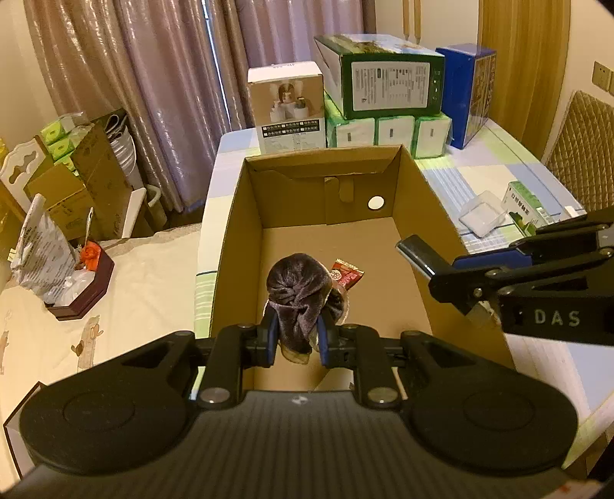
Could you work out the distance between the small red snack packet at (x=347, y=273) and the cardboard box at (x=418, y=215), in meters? 0.117 m
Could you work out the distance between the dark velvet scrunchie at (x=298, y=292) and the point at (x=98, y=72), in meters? 1.723 m
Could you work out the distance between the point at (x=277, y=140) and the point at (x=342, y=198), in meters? 0.214 m
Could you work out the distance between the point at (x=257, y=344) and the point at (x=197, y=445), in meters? 0.061 m
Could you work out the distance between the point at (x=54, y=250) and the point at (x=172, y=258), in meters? 0.456 m
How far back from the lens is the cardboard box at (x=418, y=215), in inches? 12.8 in
